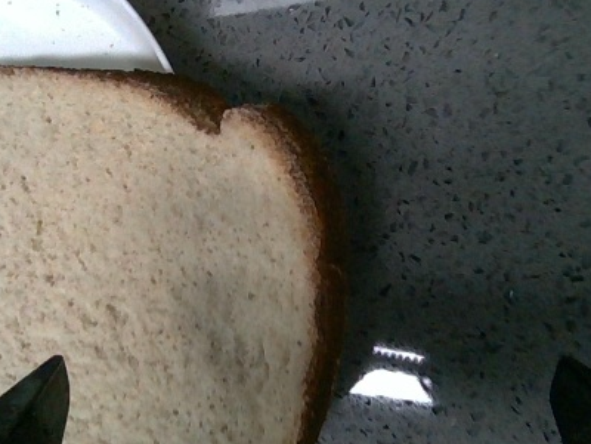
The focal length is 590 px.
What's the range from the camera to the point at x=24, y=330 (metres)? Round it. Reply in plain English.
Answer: Roughly 0.15 metres.
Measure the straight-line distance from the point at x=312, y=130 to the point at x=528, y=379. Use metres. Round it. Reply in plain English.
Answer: The distance is about 0.08 metres.
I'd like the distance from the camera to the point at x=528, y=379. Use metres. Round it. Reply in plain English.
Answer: Close to 0.14 metres.
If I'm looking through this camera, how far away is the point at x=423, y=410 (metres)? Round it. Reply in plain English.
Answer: Looks like 0.15 metres.
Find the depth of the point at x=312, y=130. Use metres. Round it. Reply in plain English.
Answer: It's about 0.15 metres away.
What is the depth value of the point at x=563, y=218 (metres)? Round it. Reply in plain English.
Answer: I'd say 0.14 metres.
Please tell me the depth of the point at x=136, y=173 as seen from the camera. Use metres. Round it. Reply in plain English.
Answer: Roughly 0.13 metres from the viewpoint.
